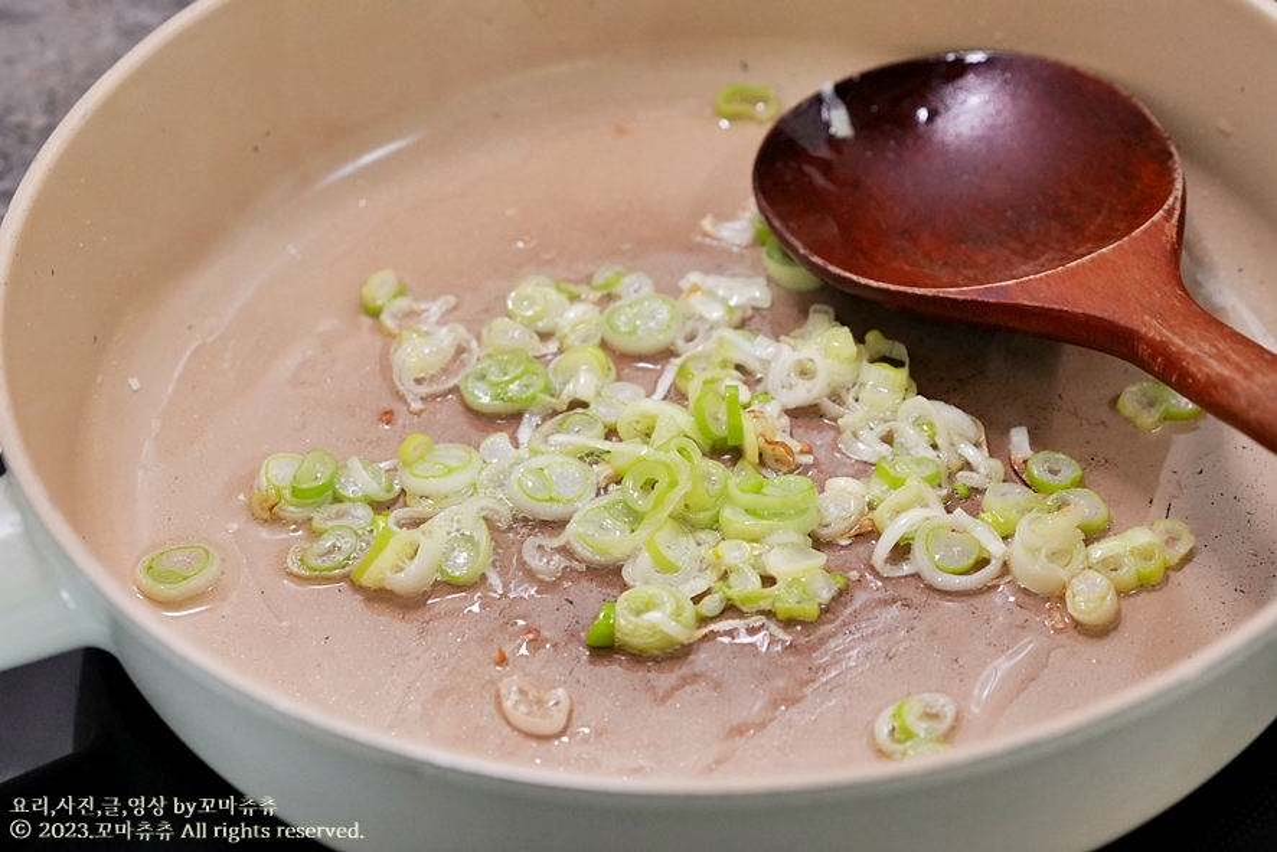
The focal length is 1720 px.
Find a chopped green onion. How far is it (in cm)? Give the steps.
Position in the image: (505, 382)
Opposite edges: (461, 391), (548, 375)
Size in pixels = √((548 - 461)² + (391 - 375)²) = 88 px
True size ≈ 1.7 cm
Distance = focal length × true size / size in pixels = 1720 × 1.7 / 88 = 33.2 cm
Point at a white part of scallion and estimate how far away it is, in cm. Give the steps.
Position in the image: (551, 486)
Opposite edges: (506, 490), (597, 482)
Size in pixels = √((597 - 506)² + (490 - 482)²) = 91 px
True size ≈ 1.6 cm
Distance = focal length × true size / size in pixels = 1720 × 1.6 / 91 = 30.2 cm
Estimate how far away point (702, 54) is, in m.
0.393
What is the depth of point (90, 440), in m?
0.319
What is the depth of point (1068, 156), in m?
0.342
